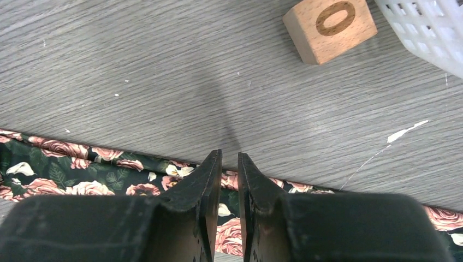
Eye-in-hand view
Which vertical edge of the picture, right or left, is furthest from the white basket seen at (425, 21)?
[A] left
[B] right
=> A
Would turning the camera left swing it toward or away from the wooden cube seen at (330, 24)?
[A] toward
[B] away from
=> B
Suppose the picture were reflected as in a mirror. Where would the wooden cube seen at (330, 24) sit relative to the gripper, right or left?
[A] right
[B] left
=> B
